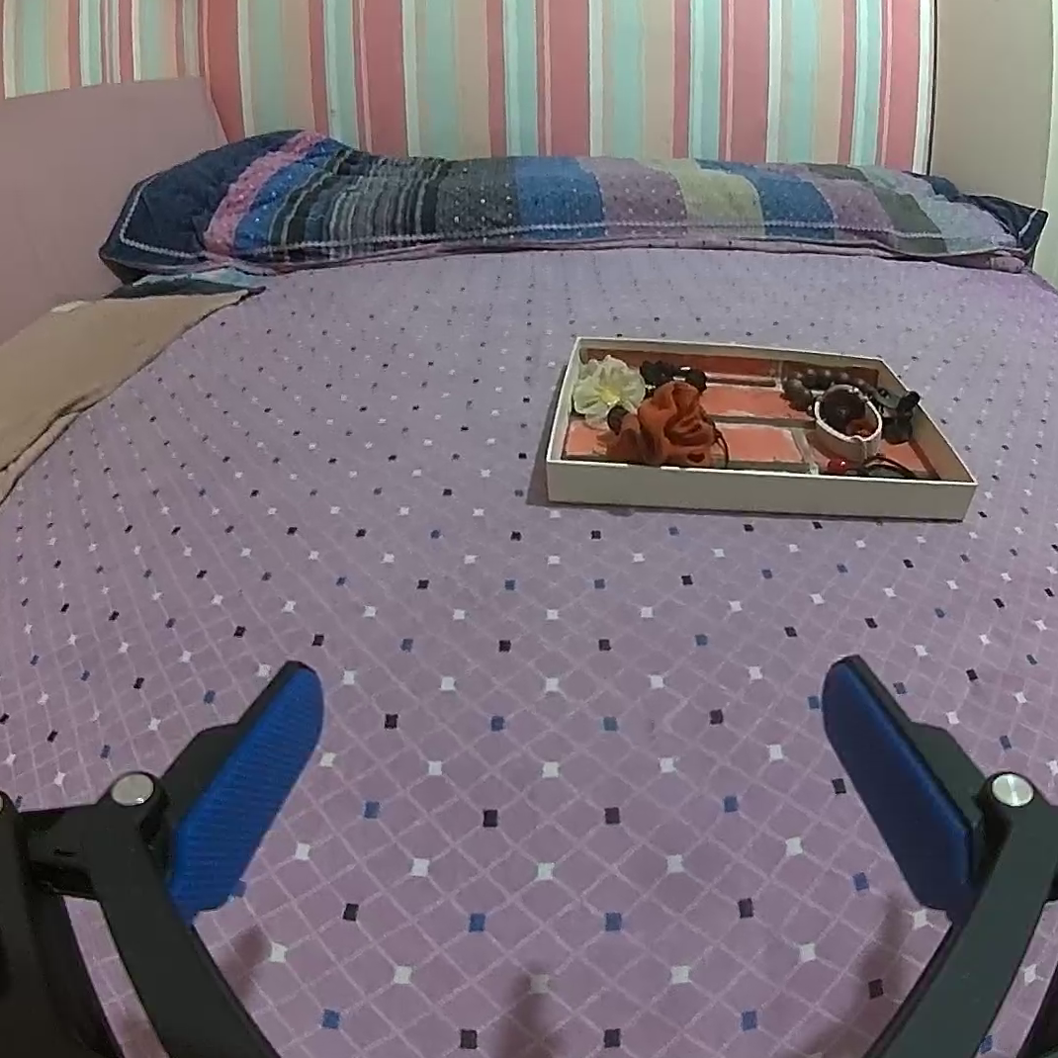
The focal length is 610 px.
Q1. Is the orange scrunchie narrow enough to fit between fingers with a 3 cm opening?
A1. no

Q2. Please state how far the cream flower located at <603, 385> has to travel left/right, up/down and forward/back, in directions relative to the camera, to get to the orange scrunchie located at <668, 429>. In centimetres, please. Positive means right and down and forward.
A2. (3.7, 5.0, -12.1)

